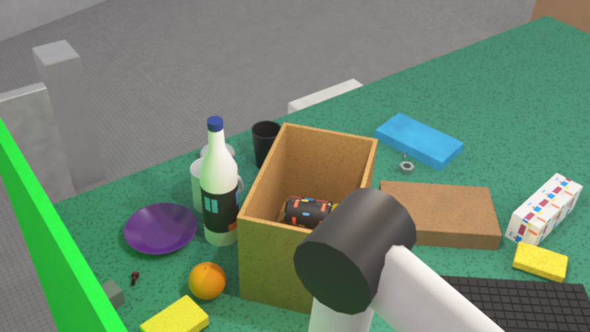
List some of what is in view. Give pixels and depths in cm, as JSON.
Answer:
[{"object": "keyboard", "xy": [527, 304], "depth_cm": 116.5}, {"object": "jar", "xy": [306, 211], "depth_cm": 123.1}, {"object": "box", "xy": [448, 214], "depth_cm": 131.1}]

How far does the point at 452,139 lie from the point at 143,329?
2.973 feet

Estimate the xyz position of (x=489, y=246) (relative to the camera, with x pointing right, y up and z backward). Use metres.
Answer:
(0.418, -0.172, -1.287)

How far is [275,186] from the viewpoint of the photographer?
126.2cm

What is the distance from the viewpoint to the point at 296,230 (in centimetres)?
101.7

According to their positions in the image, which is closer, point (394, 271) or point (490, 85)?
point (394, 271)

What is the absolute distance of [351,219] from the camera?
20.59 inches

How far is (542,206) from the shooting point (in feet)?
4.273

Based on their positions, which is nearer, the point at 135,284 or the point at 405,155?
the point at 135,284

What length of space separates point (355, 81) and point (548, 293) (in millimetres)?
1587

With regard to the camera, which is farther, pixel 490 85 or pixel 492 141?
pixel 490 85

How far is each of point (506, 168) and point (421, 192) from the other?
0.962 feet

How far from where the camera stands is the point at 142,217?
132.1 centimetres

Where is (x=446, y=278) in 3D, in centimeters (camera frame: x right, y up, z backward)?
(30.6, -22.7, -120.7)

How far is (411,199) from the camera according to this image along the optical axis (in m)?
1.345

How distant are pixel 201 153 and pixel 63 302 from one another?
0.504 meters

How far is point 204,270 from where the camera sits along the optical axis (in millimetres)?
1141

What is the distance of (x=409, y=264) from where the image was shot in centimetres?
51.5
